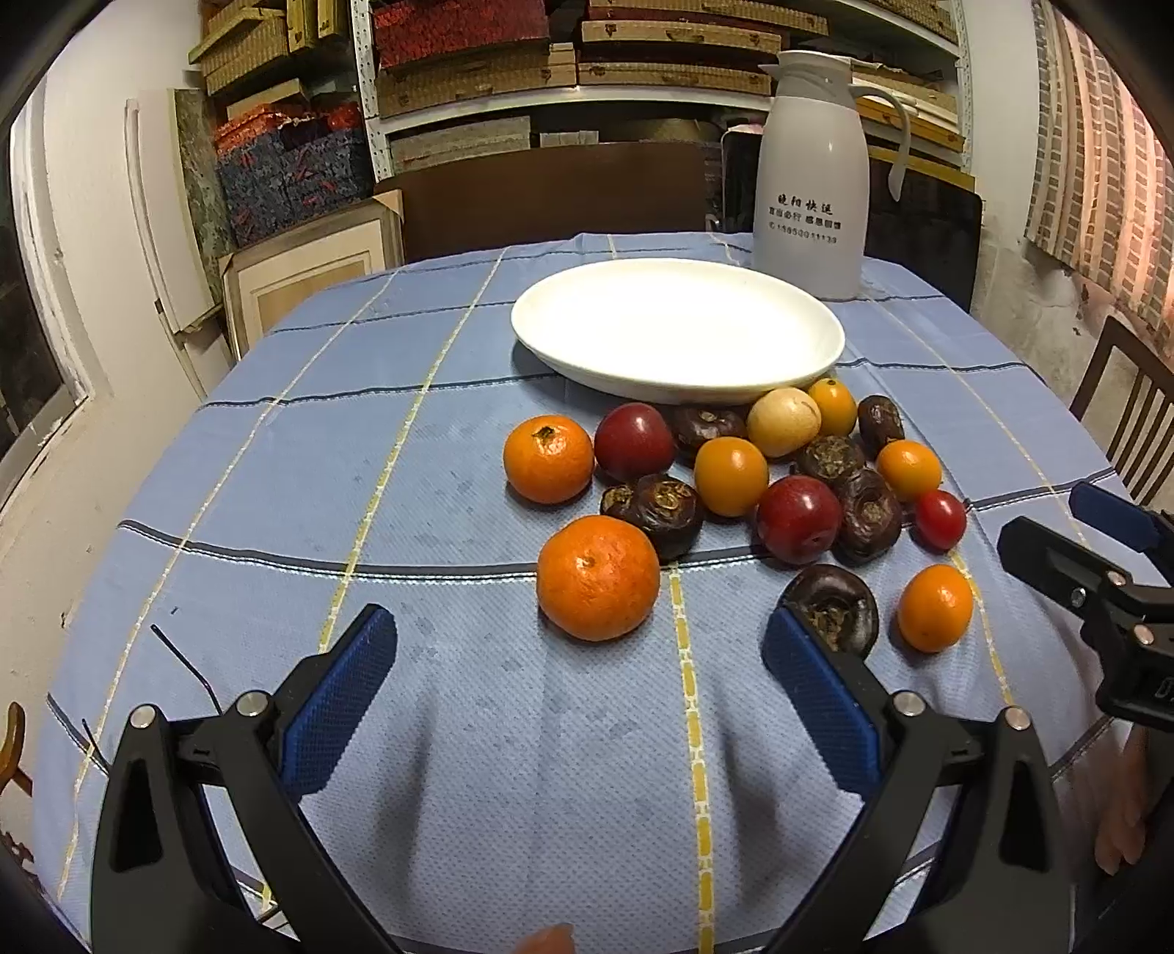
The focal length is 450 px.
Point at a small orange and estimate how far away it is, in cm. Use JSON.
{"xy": [596, 568], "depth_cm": 15.3}
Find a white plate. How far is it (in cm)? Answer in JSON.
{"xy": [642, 329], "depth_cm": 35.6}
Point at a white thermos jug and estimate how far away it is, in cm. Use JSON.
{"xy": [813, 166], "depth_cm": 33.6}
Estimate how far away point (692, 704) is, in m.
0.149
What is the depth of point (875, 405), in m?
0.226
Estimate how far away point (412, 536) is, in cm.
21.9
